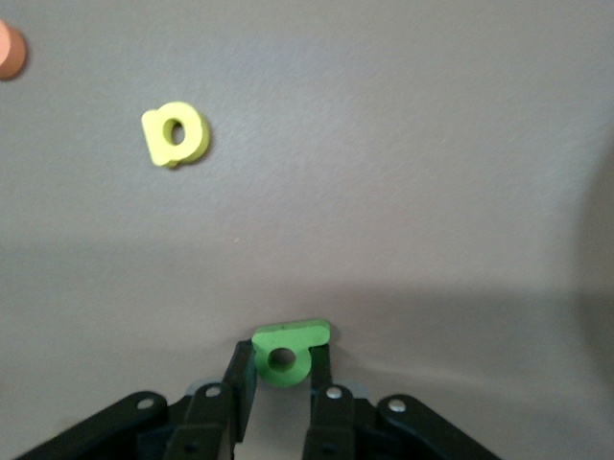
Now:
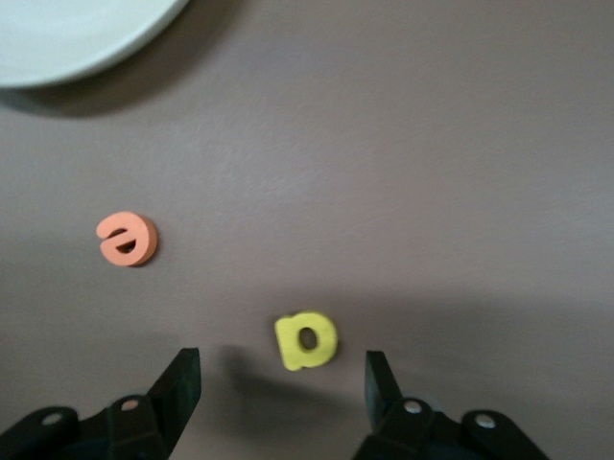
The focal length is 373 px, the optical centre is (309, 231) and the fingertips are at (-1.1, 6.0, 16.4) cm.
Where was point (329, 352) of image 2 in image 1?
[199, 141]
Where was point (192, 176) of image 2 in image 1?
out of view
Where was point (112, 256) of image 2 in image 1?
out of view
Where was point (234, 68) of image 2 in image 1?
out of view
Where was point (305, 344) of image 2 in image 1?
[178, 141]
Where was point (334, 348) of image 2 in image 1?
[204, 137]
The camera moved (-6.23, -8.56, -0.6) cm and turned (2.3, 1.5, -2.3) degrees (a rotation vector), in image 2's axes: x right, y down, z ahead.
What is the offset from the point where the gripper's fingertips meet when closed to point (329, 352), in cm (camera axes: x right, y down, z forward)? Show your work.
Same point in image 1: (199, 141)
Lens distortion: small
Corrected for the turn = (199, 141) rotated by (-2.3, -1.5, 2.3) degrees = (193, 152)
Disparity in y = 152 - 352 = -200 px
Pixels from centre = 152 - 231 = -79 px
Depth = (focal length * move down - pixels from centre * move ahead) / disparity = (373 * (-8.56) - (-79) * (-0.6)) / (-200) = (-3192.88 - 47.4) / (-200) = -3240.28 / (-200) = 16.2 cm
Right of the camera = (x - centre x) * depth / focal length = (329 - 309) * 16.2 / 373 = 0.9 cm
Down from the camera = (y - centre y) * depth / focal length = (352 - 231) * 16.2 / 373 = 5.3 cm
From the fingertips = (right, down, depth) - fingertips = (0.9, 5.3, 16.2) - (-1.1, 6.0, 16.4) = (2.0, -0.7, -0.2) cm
Between the fingers? yes
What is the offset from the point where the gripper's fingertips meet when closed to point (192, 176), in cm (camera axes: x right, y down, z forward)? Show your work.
Same point in image 1: out of view, so can't triangulate
Depth by eye: about 17.9 cm
Right of the camera = (x - centre x) * depth / focal length = (192 - 309) * 17.9 / 373 = -5.6 cm
Down from the camera = (y - centre y) * depth / focal length = (176 - 231) * 17.9 / 373 = -2.6 cm
From the fingertips = (right, down, depth) - fingertips = (-5.6, -2.6, 17.9) - (-1.1, 6.0, 16.4) = (-4.5, -8.6, 1.5) cm
Between the fingers? no
